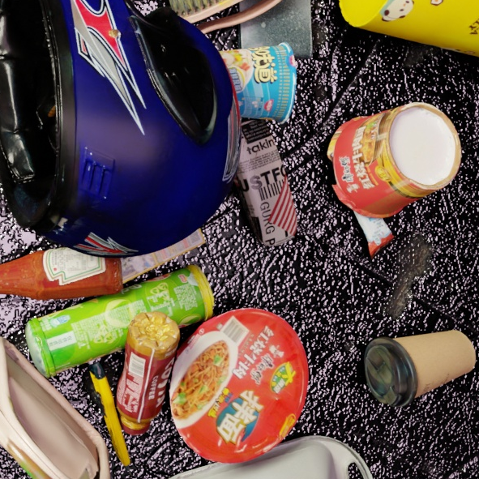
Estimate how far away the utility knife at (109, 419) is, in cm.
89.4
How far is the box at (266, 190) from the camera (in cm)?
93.4
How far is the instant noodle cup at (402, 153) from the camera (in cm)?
93.2
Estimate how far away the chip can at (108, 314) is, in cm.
88.3
